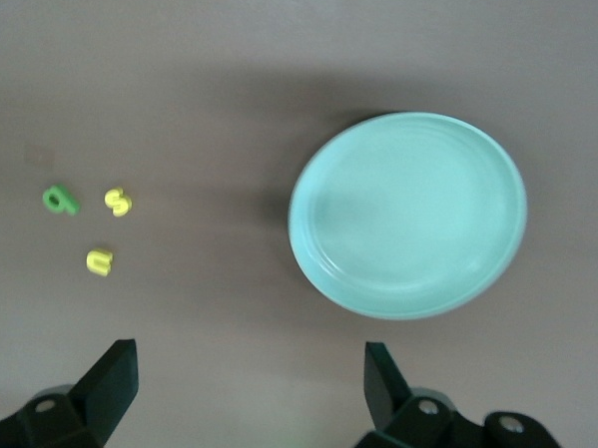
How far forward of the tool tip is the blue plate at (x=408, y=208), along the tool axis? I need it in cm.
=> About 19.2 centimetres.
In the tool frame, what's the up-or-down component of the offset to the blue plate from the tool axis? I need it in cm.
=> Up: 4.0 centimetres.
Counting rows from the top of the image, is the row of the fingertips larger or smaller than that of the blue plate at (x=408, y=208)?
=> Larger.
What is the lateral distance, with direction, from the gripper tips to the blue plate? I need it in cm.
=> Right: 12.9 centimetres.
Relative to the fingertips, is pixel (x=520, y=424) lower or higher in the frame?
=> Lower.
